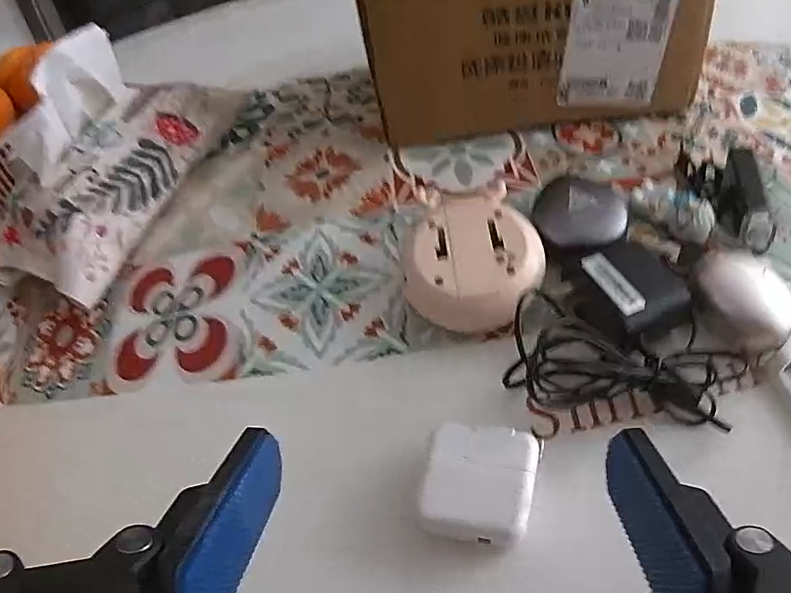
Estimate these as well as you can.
Input: the white cube charger near column 479, row 472 how wide
1: 4.2 cm
2: 8.5 cm
Output: 1
Input: The patterned tissue pouch near column 70, row 229 is how far from the white cube charger near column 479, row 472?
1: 7.1 cm
2: 3.6 cm
3: 14.0 cm
4: 27.8 cm
Output: 4
Input: Camera-to-patterned tissue pouch near column 70, row 229 range?
1: 45.2 cm
2: 26.5 cm
3: 15.6 cm
Output: 2
